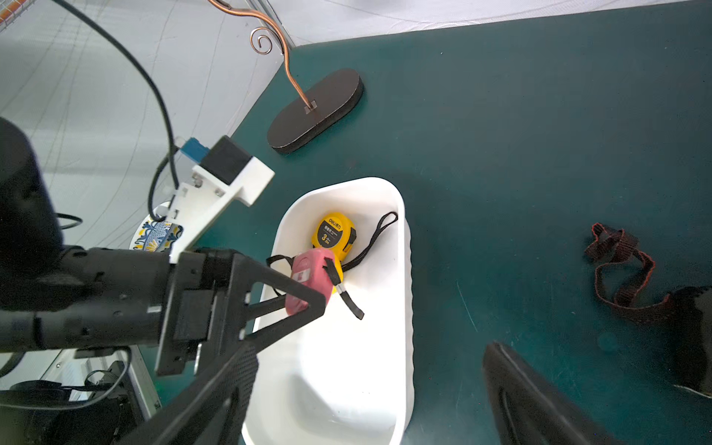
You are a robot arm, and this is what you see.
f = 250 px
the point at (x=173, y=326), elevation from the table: 0.182 m
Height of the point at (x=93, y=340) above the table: 0.197 m
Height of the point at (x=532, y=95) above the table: 0.000 m
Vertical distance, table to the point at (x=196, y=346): 0.167 m
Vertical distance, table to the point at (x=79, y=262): 0.222 m
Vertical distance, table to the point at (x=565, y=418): 0.195 m
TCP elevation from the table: 0.179 m
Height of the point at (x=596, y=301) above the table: 0.000 m
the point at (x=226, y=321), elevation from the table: 0.167 m
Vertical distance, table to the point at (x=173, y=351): 0.176 m
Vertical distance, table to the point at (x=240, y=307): 0.162 m
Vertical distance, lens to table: 0.277 m
